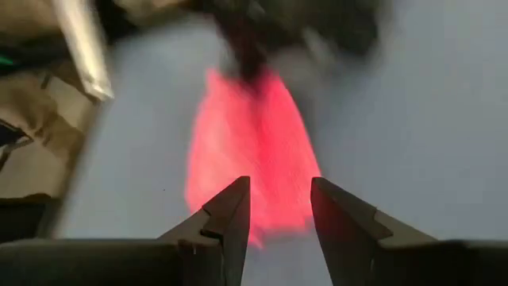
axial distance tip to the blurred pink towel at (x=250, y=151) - 9.2 centimeters
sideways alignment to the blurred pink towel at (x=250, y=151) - 1.5 centimeters left
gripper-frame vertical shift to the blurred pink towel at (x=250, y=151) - 2.0 centimeters down
